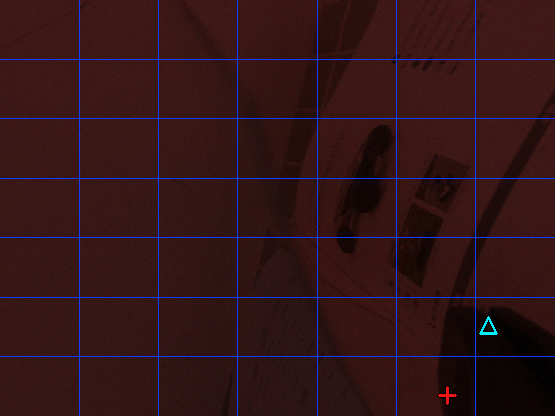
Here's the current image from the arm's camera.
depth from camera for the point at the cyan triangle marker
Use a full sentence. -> The estimated depth of the point at the cyan triangle marker from the camera is 100 mm.
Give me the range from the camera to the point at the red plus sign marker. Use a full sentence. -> Looking through the camera, the point at the red plus sign marker is about 107 mm away.
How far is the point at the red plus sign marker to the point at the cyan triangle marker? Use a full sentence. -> The straight-line distance between the point at the red plus sign marker and the point at the cyan triangle marker is 18 mm.
